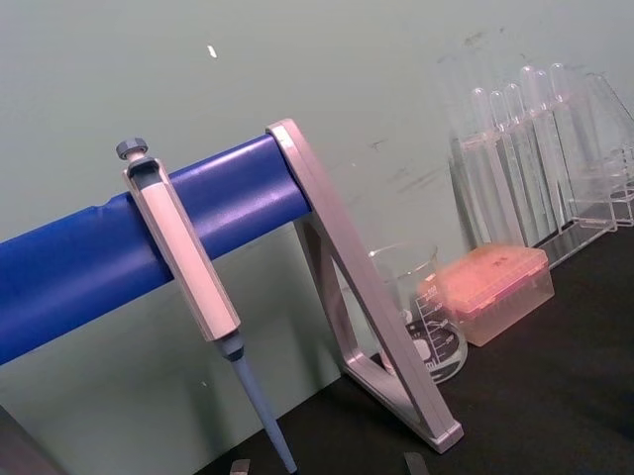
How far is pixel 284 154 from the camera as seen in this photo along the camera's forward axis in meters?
0.30

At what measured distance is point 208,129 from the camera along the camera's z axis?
448mm

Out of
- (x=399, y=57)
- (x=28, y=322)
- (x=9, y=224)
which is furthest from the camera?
(x=399, y=57)

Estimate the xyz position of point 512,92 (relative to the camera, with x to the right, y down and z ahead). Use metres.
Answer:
(0.299, -0.215, 0.597)

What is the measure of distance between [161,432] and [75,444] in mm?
86

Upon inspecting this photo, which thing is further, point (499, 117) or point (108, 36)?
point (499, 117)

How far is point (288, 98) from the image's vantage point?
0.48 meters

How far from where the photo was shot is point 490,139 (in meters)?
0.58

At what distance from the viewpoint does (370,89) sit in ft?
1.71

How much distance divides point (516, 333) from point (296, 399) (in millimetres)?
285

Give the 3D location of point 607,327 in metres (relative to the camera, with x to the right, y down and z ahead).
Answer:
(0.320, 0.106, 0.427)

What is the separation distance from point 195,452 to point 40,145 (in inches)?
15.07

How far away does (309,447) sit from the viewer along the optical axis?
42.6 centimetres

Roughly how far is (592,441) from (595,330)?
151 millimetres

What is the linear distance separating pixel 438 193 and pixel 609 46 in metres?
0.45

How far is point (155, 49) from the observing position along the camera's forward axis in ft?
1.39

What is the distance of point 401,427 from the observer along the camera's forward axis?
404 mm

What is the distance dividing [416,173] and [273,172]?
0.32 m

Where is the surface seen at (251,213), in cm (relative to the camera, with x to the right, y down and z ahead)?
(-4.9, -1.3, 28.2)

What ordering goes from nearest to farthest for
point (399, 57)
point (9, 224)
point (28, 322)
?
point (28, 322) < point (9, 224) < point (399, 57)

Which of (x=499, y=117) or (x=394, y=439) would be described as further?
(x=499, y=117)

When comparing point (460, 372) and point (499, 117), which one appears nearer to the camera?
point (460, 372)

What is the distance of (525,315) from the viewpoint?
1.618 ft
